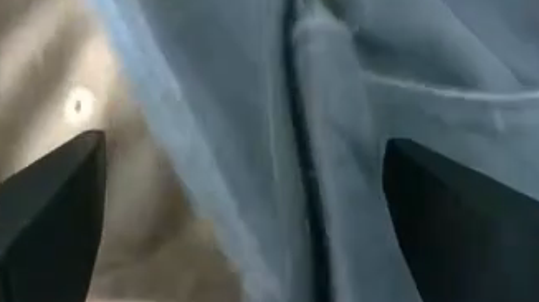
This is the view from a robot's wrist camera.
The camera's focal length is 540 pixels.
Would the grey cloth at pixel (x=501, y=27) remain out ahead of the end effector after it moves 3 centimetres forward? No
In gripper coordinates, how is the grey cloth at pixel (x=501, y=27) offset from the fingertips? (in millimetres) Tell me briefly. Shift 52 millimetres right, 25 millimetres up and 16 millimetres forward.
